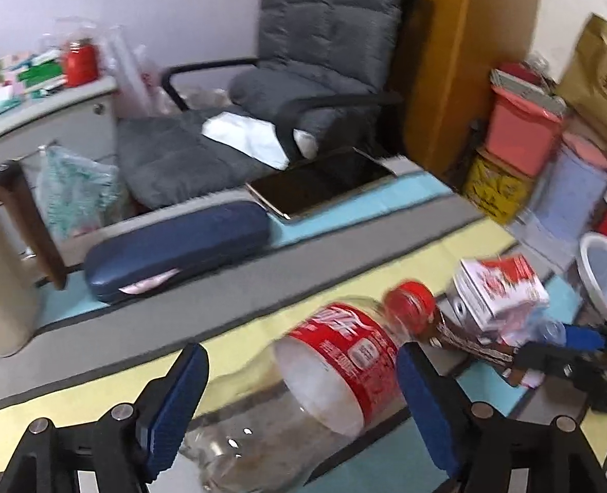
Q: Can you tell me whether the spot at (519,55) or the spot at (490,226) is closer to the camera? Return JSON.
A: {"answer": "spot at (490,226)"}
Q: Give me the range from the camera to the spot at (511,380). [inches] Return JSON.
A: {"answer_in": 6.5}
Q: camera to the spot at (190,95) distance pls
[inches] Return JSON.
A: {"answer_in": 35.3}
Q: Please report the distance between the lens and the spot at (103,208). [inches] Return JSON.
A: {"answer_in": 22.2}
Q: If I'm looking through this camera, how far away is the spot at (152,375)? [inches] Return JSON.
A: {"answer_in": 6.2}
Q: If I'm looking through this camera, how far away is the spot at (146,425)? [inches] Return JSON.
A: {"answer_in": 2.5}
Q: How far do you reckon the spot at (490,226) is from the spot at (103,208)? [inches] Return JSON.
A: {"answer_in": 26.6}
